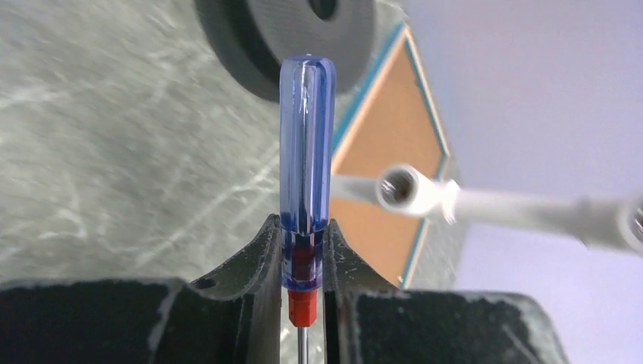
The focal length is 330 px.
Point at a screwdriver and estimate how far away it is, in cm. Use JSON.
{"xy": [308, 73], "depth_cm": 11.2}
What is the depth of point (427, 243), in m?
0.728
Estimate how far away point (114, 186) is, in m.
0.236
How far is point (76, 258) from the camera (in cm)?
22.0
